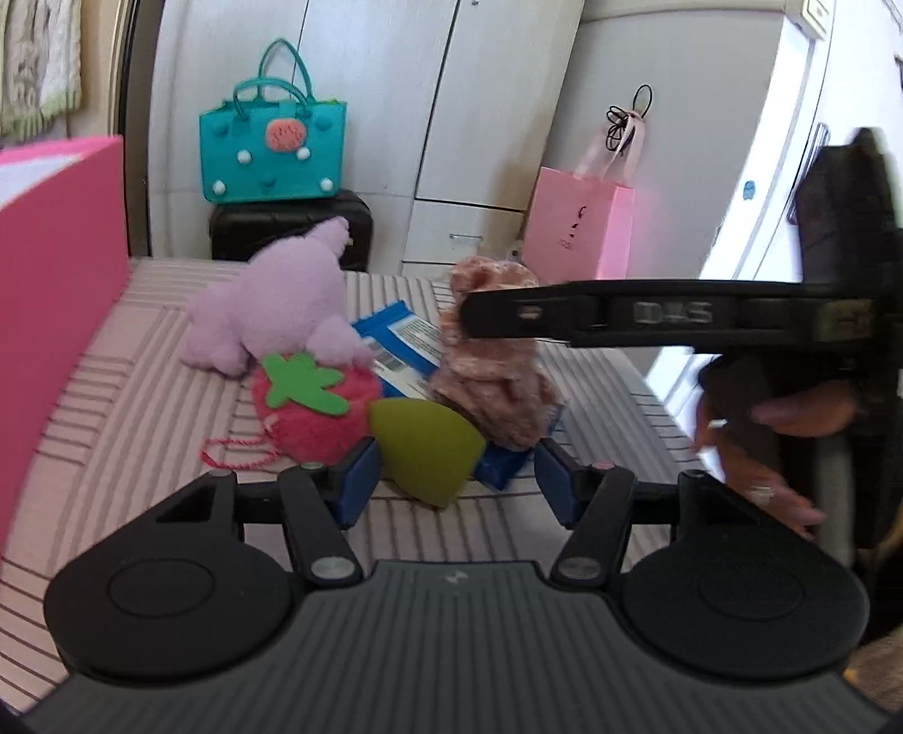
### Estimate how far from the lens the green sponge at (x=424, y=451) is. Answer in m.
0.16m.

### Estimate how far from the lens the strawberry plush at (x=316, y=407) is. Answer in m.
0.16m.

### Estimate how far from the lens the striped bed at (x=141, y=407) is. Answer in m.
0.17m.

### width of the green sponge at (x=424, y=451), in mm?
47mm.

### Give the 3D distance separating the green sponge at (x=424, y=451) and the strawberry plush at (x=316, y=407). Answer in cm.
5cm.

